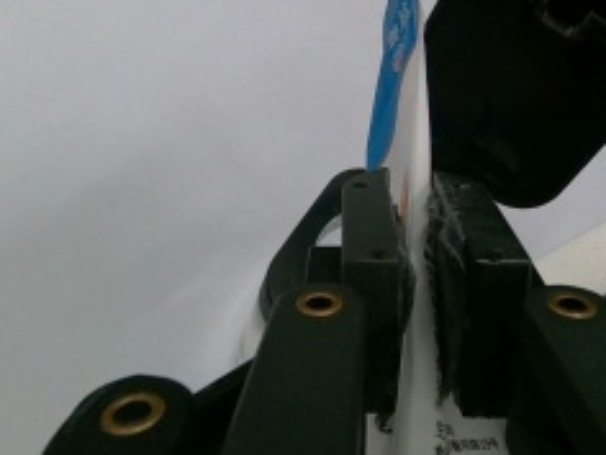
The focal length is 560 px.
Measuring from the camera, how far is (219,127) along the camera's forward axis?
1.028 ft

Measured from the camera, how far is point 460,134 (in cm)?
20.2

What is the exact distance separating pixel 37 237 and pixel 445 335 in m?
0.223

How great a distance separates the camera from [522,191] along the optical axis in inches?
7.91

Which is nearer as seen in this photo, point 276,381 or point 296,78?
point 276,381

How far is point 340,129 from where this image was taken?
33.2 centimetres

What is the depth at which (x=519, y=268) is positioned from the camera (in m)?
0.075

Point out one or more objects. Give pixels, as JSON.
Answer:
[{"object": "white packet", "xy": [414, 134]}]

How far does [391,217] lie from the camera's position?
0.304 ft

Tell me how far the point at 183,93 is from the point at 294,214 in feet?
0.316

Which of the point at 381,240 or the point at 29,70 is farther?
the point at 29,70

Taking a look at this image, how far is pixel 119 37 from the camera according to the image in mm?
331

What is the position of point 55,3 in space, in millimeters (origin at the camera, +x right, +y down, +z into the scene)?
(-143, -130, 333)

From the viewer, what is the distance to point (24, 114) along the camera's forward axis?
11.39 inches

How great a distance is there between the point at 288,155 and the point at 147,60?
0.325ft

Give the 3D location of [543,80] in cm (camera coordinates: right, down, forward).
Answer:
(8.1, -4.9, 17.9)

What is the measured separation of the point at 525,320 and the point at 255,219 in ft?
0.732

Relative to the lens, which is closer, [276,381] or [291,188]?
[276,381]
